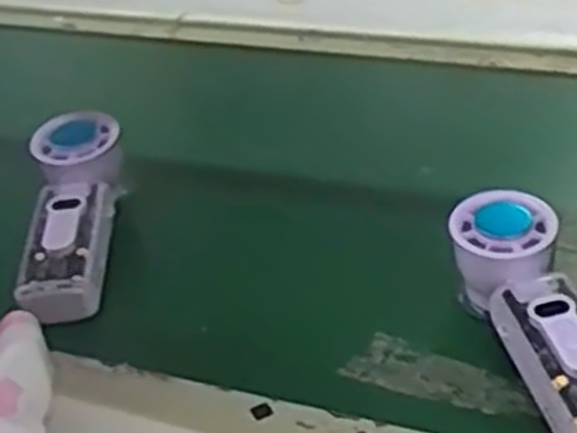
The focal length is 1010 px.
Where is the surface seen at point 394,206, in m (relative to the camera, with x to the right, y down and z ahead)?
(0.071, -0.006, 0.668)

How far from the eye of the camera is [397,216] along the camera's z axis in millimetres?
664

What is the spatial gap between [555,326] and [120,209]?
0.319m

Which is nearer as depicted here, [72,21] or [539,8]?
[539,8]

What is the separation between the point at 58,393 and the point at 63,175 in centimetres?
19.8

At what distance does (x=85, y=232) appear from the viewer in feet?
2.093

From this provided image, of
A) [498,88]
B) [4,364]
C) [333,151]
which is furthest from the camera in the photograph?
[333,151]

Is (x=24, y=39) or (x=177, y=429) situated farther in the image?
(x=24, y=39)

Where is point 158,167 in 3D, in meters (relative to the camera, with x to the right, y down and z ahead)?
(-0.091, -0.035, 0.717)

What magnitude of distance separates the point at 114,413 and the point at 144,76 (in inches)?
19.73

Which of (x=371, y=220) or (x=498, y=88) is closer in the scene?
(x=371, y=220)

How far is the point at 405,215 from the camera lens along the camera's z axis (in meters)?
0.663

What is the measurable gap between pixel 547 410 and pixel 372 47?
49.0 centimetres

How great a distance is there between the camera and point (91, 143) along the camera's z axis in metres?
0.690

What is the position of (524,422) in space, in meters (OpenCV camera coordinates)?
(0.119, 0.104, 0.501)

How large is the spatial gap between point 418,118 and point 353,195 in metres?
0.220

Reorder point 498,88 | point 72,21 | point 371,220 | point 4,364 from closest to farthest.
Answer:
point 4,364
point 371,220
point 498,88
point 72,21

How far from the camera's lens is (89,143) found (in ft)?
2.265

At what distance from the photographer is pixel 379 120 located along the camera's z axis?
35.55 inches

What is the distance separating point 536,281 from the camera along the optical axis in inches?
20.70

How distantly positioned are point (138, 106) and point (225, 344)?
39.4cm

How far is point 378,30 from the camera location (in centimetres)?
93.4

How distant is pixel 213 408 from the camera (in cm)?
53.1
